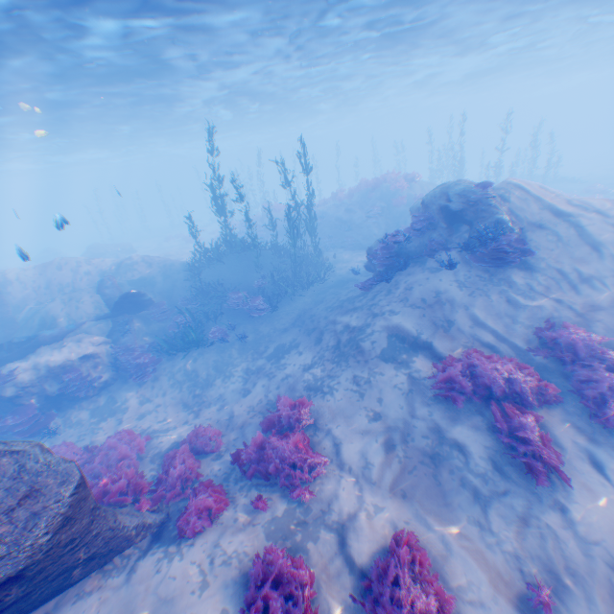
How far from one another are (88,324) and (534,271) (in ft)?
61.8

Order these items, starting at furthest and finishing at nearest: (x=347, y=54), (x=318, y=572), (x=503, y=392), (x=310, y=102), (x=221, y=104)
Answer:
(x=310, y=102), (x=221, y=104), (x=347, y=54), (x=503, y=392), (x=318, y=572)

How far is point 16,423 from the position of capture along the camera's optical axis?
38.3 ft

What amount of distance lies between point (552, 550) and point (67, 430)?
602 inches

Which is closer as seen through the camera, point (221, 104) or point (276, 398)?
point (276, 398)

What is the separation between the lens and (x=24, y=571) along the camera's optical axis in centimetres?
464

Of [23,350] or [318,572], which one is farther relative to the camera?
[23,350]

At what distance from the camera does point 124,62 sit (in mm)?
16531

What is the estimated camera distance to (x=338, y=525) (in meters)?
5.91

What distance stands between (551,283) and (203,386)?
13.0 meters

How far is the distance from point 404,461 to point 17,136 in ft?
133

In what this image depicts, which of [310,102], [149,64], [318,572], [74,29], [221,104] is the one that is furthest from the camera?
[310,102]

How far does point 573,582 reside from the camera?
4.87 metres

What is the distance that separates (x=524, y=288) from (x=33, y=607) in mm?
13156

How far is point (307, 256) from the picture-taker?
62.4 ft

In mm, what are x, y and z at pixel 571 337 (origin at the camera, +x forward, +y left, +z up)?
(7770, -6689, -765)

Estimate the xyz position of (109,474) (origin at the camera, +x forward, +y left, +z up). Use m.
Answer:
(7.20, 4.62, -3.93)

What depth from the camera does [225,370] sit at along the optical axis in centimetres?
1328

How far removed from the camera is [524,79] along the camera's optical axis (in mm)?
46625

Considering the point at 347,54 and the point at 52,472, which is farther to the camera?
the point at 347,54

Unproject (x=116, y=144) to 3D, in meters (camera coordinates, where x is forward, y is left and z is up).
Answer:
(41.09, 25.49, 21.77)

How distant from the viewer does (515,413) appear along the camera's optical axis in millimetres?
6621

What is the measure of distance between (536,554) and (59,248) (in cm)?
6765
